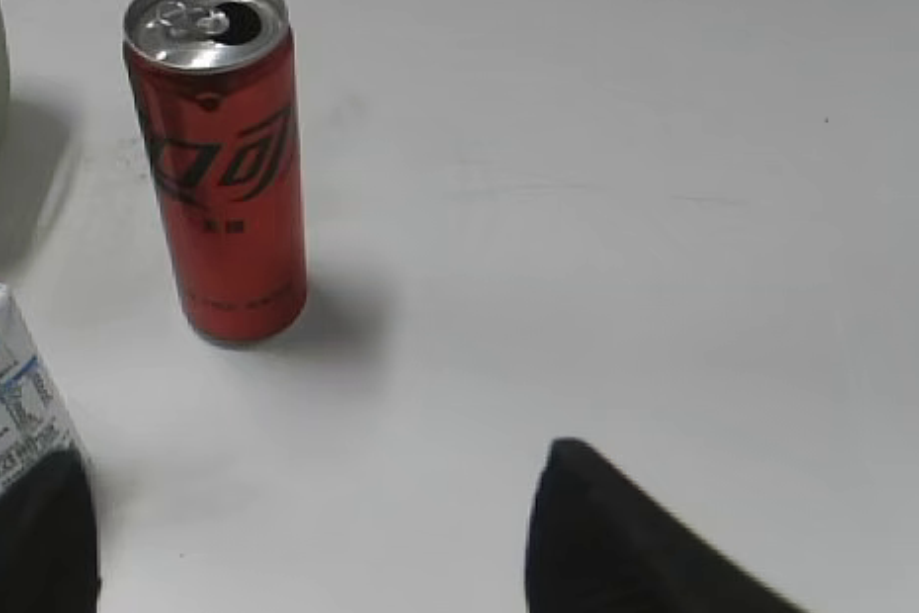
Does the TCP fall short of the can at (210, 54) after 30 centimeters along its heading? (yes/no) No
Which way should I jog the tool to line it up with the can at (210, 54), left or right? Left
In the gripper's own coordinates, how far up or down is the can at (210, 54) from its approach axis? Up 2.6 centimeters
